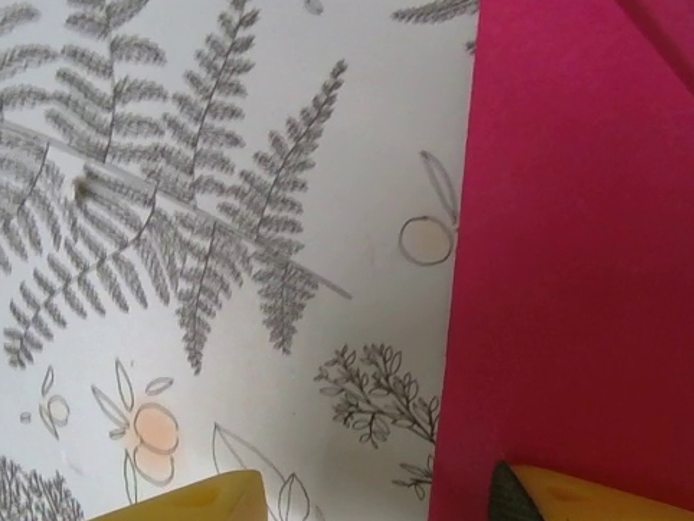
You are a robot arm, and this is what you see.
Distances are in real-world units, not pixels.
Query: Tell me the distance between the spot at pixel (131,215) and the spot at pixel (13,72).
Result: 3.6 centimeters.
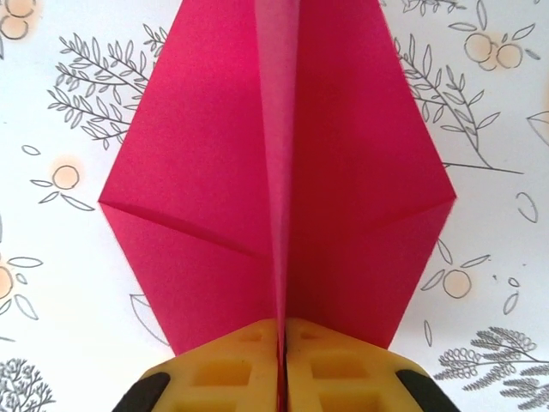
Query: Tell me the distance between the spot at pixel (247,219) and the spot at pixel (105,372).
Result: 7.1 centimeters.
